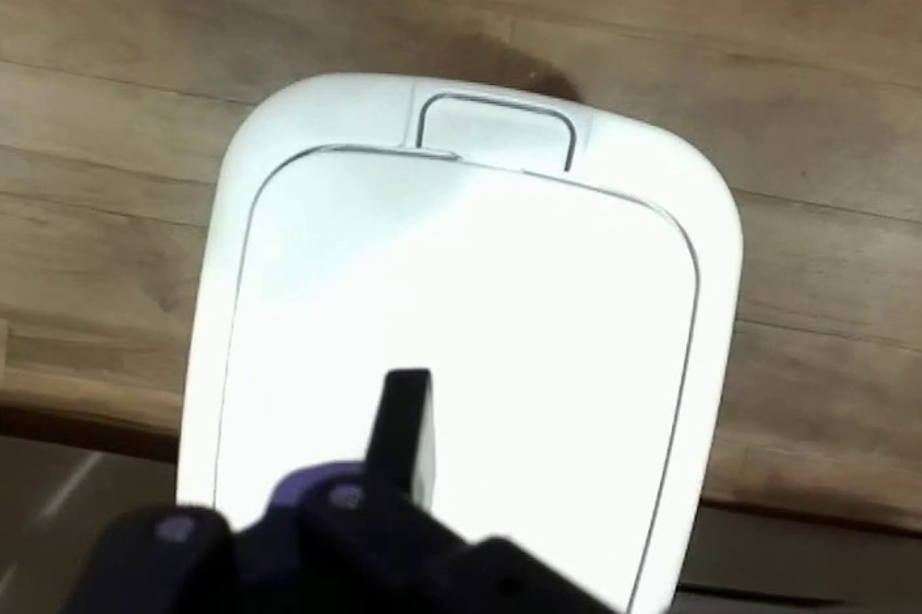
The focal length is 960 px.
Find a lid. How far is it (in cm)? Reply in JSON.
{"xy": [498, 276], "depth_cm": 53.8}
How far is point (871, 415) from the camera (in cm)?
113.8
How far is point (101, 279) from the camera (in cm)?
111.9
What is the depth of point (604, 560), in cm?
57.0
